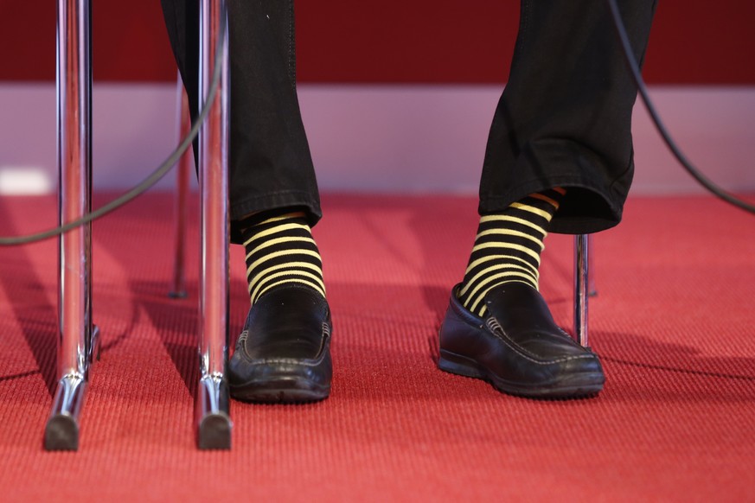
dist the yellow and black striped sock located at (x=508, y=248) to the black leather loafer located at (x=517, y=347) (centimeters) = 14
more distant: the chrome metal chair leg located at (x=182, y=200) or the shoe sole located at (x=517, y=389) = chrome metal chair leg
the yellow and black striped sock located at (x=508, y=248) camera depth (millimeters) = 1480
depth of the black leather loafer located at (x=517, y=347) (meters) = 1.38
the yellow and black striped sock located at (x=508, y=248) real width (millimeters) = 81
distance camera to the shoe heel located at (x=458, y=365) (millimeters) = 1458
